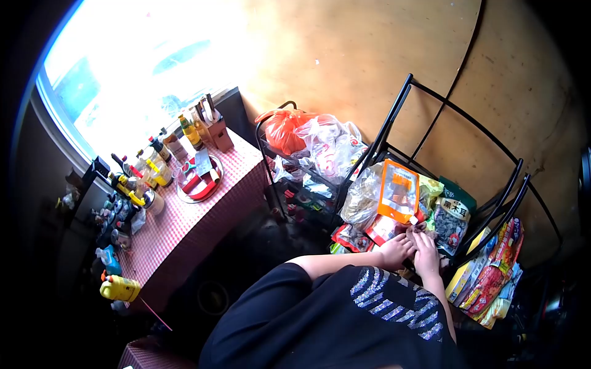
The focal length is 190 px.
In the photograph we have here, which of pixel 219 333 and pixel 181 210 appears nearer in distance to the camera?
pixel 219 333

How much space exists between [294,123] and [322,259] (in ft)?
1.723

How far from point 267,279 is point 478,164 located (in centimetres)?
75.2

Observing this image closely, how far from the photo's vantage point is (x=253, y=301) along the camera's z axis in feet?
0.771

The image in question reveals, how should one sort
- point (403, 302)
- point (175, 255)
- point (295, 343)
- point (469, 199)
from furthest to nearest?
point (175, 255) → point (469, 199) → point (403, 302) → point (295, 343)

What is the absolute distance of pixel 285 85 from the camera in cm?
85.8

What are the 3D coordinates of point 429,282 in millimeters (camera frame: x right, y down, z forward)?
(339, 253, 388)

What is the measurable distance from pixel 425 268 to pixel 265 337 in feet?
1.521

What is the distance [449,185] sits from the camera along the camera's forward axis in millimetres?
539

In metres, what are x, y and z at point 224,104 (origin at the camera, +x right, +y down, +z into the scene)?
(-0.590, -0.632, 1.199)

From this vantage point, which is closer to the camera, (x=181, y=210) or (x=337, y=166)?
(x=337, y=166)

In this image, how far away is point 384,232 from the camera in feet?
1.801

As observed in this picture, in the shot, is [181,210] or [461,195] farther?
[181,210]

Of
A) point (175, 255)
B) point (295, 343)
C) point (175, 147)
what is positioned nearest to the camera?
point (295, 343)

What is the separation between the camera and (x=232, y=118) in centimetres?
125.6

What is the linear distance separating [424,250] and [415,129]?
42.6 centimetres

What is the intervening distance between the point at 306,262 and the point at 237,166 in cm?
66.4

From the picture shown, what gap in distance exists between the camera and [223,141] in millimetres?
900

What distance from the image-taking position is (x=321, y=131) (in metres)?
0.653

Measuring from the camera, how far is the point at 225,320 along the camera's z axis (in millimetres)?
190

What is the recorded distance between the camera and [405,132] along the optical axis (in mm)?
632

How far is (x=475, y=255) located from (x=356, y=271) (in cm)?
54.3

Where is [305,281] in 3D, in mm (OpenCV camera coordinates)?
(1, 163, 311)
